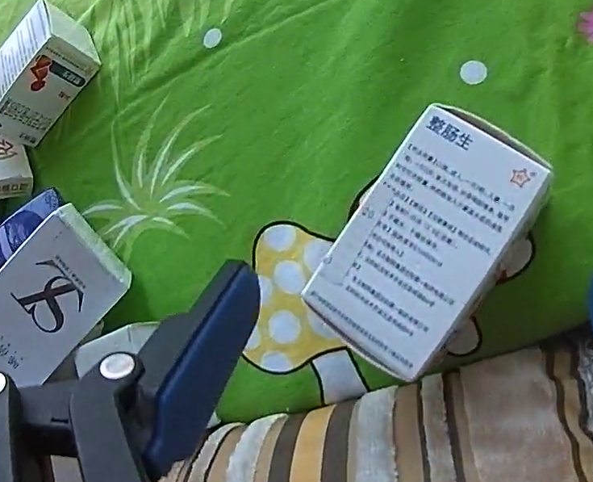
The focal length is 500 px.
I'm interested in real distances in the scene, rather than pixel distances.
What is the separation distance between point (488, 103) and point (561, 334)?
0.280 ft

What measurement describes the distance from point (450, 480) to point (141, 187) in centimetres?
17.3

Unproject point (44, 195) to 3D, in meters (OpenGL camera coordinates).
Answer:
(-0.123, 0.014, -0.219)

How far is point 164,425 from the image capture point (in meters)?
0.08

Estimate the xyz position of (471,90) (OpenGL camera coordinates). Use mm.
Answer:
(62, 53, -162)

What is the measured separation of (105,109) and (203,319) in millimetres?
182

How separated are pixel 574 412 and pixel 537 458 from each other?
0.02 metres

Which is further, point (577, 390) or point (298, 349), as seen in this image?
point (298, 349)

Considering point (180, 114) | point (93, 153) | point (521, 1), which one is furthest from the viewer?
point (93, 153)

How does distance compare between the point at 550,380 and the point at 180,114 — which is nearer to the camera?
the point at 550,380

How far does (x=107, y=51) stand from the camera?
9.81 inches

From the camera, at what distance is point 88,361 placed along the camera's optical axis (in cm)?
18.2

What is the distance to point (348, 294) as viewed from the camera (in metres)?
0.13

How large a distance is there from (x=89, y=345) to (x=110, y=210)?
2.85 inches

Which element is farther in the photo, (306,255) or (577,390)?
(306,255)

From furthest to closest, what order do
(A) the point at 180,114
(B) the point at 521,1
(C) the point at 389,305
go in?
(A) the point at 180,114, (B) the point at 521,1, (C) the point at 389,305

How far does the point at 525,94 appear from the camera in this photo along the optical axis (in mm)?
154

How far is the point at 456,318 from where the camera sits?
0.394ft

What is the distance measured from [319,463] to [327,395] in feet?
0.12

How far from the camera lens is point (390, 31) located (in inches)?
6.99

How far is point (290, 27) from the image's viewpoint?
20.0cm

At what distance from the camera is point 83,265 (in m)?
0.18

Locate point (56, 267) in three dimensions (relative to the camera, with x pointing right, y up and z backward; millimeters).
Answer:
(-94, -15, -179)
